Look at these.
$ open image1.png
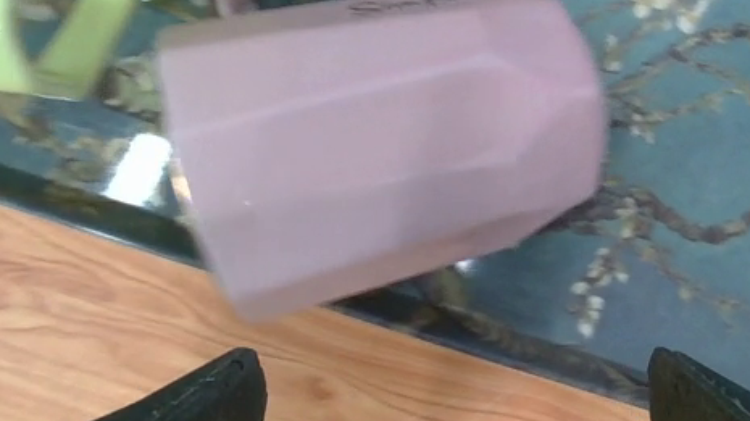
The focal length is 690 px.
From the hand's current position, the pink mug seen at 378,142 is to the left.
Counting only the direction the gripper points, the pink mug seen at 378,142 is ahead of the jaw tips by 5.2 cm.
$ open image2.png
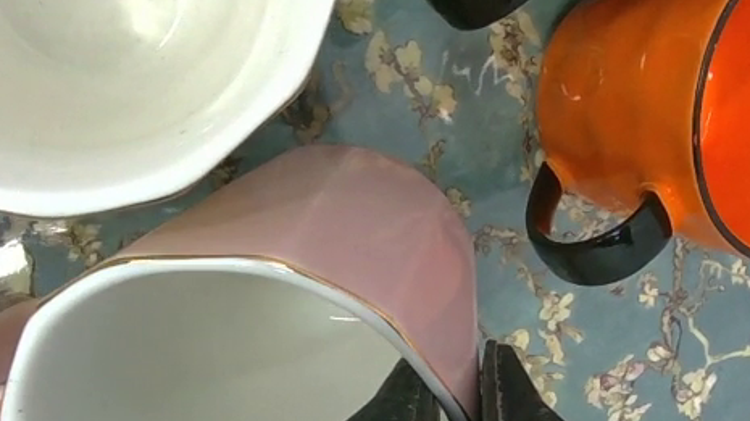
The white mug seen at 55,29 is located 12.8 cm from the end effector's fingertips.
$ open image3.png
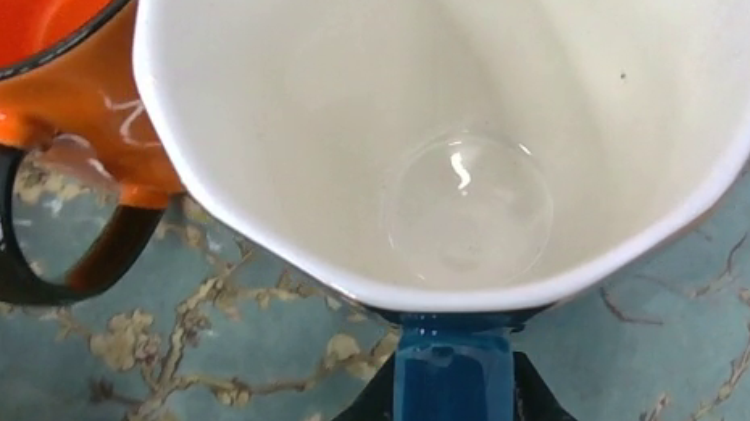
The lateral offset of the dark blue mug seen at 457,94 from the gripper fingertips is 0.6 cm to the right.
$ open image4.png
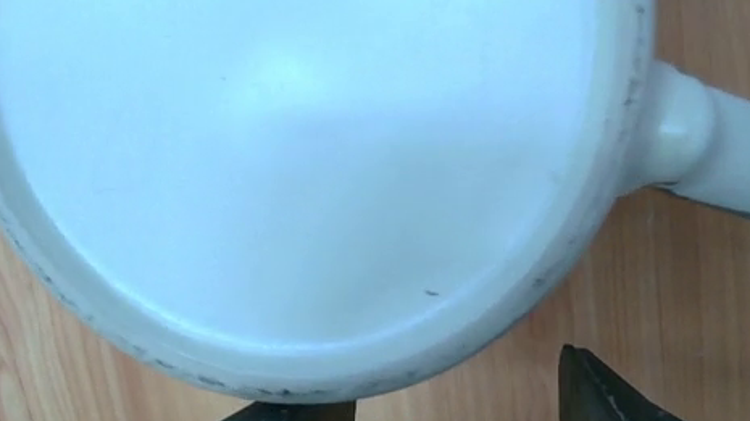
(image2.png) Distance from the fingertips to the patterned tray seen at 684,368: 19.7 cm.
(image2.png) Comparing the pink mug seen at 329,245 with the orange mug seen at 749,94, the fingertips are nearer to the pink mug.
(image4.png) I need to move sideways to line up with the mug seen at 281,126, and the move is 1.7 cm to the left.
